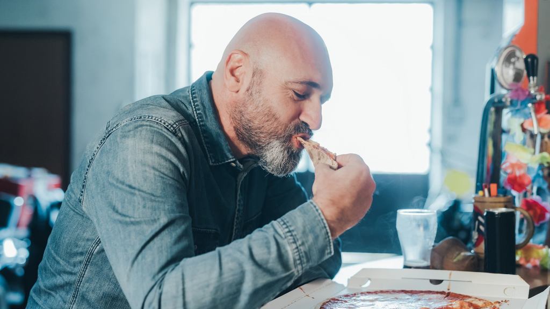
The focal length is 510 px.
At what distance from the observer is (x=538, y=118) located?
4.48 feet

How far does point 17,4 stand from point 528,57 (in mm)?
4434

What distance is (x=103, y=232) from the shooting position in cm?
80

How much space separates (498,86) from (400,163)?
3204 millimetres

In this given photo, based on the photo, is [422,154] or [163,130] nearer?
[163,130]

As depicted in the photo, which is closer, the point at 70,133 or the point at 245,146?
the point at 245,146

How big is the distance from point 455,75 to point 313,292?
14.2 feet

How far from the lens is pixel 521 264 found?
125 centimetres

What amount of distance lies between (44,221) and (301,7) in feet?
10.7

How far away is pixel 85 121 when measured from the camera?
444 cm

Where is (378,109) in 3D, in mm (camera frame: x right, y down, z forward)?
(996, -437, 4961)

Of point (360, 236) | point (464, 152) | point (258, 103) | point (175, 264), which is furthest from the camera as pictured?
point (464, 152)

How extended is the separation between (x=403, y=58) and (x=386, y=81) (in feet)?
0.96

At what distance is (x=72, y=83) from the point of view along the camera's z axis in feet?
14.6

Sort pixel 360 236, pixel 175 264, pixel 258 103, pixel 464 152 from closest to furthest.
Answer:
pixel 175 264, pixel 258 103, pixel 360 236, pixel 464 152

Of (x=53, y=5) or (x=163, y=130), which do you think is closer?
(x=163, y=130)

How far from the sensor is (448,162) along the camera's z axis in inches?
193

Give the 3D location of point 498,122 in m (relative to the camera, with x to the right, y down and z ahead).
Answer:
(0.59, -0.09, 1.36)

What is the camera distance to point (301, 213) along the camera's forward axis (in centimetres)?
78

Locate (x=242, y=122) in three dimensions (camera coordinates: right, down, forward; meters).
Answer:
(-0.07, -0.07, 1.13)

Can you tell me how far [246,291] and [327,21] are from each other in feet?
15.2

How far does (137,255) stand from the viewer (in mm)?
739

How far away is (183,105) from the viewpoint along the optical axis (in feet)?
3.59
